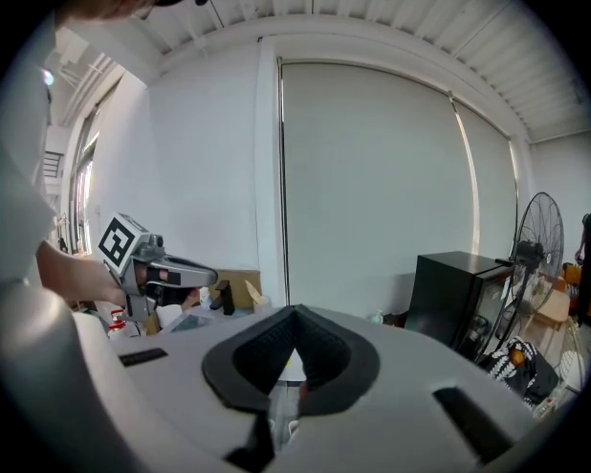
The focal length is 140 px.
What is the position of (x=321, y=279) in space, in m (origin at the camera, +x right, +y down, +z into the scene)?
(0.175, 0.282, 0.929)

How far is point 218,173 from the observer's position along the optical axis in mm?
693

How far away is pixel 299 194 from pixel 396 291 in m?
0.980

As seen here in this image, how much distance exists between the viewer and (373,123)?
2.607 feet

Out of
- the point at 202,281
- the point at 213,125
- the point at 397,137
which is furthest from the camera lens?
the point at 397,137

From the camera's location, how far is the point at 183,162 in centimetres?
69.1

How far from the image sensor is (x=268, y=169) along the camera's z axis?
25.94 inches

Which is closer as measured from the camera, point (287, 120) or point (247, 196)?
point (247, 196)

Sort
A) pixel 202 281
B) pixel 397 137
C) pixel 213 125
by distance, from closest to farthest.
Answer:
pixel 202 281 < pixel 213 125 < pixel 397 137

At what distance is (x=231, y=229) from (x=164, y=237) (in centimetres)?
50.7

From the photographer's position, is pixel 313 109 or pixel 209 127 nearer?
pixel 209 127

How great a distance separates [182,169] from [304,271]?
39.63 inches

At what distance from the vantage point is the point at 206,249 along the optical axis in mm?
730

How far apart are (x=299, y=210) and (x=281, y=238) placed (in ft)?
0.696

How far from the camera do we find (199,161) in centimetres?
68.8

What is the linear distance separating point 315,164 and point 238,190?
0.496 m

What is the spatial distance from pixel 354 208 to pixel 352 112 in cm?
69.7

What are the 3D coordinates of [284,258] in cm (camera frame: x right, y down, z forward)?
(-7.1, 14.0, 92.8)

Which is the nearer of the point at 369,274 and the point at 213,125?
the point at 213,125

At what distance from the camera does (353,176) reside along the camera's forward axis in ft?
2.788

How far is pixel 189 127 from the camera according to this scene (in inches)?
26.29

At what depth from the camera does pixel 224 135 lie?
26.42 inches

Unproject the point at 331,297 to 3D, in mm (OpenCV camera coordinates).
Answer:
(248, 419, 939)
